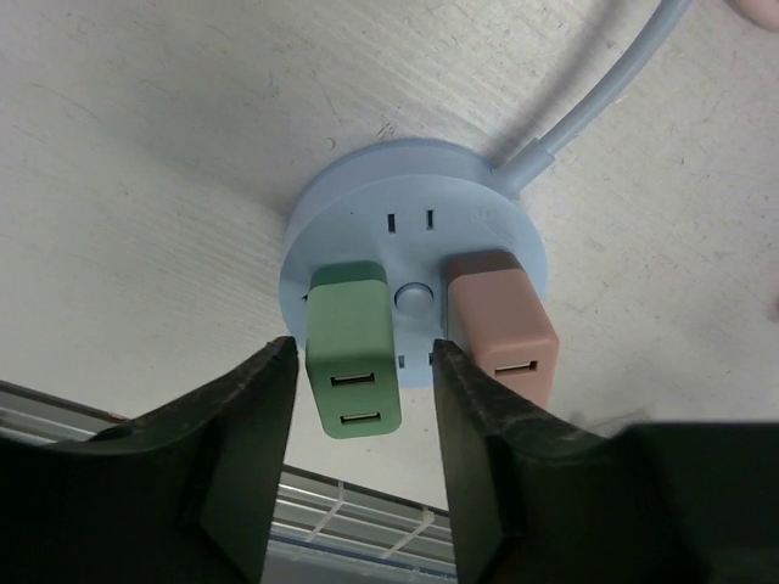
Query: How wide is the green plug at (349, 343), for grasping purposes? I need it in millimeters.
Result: 25 millimeters.
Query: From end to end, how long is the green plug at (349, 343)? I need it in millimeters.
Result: 56 millimeters.
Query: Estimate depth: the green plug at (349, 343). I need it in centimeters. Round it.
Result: 14 centimeters.
